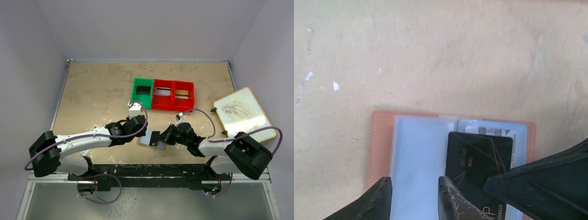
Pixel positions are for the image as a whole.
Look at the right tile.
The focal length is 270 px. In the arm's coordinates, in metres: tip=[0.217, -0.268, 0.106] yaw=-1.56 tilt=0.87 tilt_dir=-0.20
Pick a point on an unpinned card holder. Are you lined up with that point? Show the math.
Unpinned card holder: at (408, 166)
Spot straight below the gripper: (393, 167)
Gap right in the image ≈ 0.013 m
Gap up in the image ≈ 0.000 m
Image right, in the arm's axes = (cos(yaw), sin(yaw)) = (cos(-1.56), sin(-1.56)) = (0.011, -1.000)
Image up, in the arm's axes = (-sin(yaw), cos(yaw)) = (1.000, 0.011)
Move = gap right * image right + gap up * image up = 0.013 * (0.011, -1.000) + 0.000 * (1.000, 0.011) = (0.000, -0.013) m
Target = tip + move = (0.217, -0.268) + (0.000, -0.013) = (0.217, -0.281) m
Distance to move = sqrt(0.000^2 + (-0.013)^2) = 0.013 m
Lined up (within 0.02 m)? 0.013 < 0.02, so yes
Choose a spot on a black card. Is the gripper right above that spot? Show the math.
Black card: at (478, 159)
Spot straight below the gripper: (393, 167)
Gap right in the image ≈ 0.072 m
Gap up in the image ≈ 0.006 m
Image right, in the arm's axes = (cos(yaw), sin(yaw)) = (cos(-1.56), sin(-1.56)) = (0.011, -1.000)
Image up, in the arm's axes = (-sin(yaw), cos(yaw)) = (1.000, 0.011)
Move = gap right * image right + gap up * image up = 0.072 * (0.011, -1.000) + 0.006 * (1.000, 0.011) = (0.007, -0.072) m
Target = tip + move = (0.217, -0.268) + (0.007, -0.072) = (0.224, -0.340) m
Distance to move = sqrt(0.007^2 + (-0.072)^2) = 0.072 m
Lined up (within 0.02 m)? 0.072 >= 0.02, so no
